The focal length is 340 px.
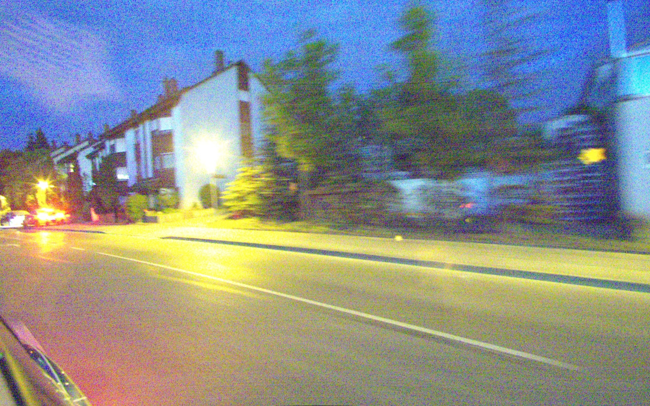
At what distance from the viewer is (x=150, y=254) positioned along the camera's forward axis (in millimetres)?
10860

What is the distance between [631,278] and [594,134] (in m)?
14.4

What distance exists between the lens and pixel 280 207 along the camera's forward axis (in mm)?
16976

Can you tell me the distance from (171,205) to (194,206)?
150 cm

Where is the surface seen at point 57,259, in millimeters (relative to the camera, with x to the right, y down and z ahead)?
(-8041, 1713, 10338)

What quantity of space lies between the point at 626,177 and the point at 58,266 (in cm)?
2061

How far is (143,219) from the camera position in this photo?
2396cm

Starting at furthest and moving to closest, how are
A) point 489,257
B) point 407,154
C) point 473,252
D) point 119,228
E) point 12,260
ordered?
point 407,154, point 119,228, point 12,260, point 473,252, point 489,257

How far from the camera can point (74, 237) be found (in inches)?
760

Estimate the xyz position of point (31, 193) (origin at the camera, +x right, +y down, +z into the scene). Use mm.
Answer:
(-39113, -1150, 45780)

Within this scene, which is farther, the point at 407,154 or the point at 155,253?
the point at 407,154

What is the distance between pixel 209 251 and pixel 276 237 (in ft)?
8.94

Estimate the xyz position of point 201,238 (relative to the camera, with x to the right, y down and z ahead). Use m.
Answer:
(-5.00, 1.50, 14.26)

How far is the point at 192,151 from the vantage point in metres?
24.8

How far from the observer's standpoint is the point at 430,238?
33.2ft

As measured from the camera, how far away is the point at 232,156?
27.4 meters

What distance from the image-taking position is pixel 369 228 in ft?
39.8

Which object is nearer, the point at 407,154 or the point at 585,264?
the point at 585,264

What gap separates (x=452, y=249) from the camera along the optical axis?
8706 mm

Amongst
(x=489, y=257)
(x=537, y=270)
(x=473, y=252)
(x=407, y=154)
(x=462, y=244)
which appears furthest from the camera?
(x=407, y=154)

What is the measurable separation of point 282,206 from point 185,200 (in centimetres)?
1071

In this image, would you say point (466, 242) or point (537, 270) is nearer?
point (537, 270)

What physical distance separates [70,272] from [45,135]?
81960mm
